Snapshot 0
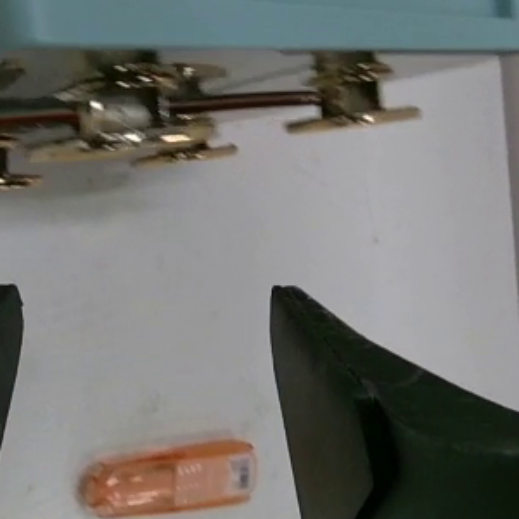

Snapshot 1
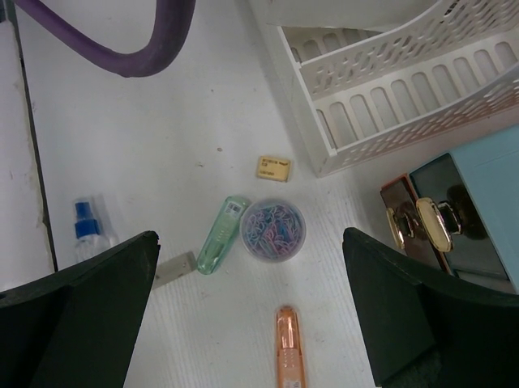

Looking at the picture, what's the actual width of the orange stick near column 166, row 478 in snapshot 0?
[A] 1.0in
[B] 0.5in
A

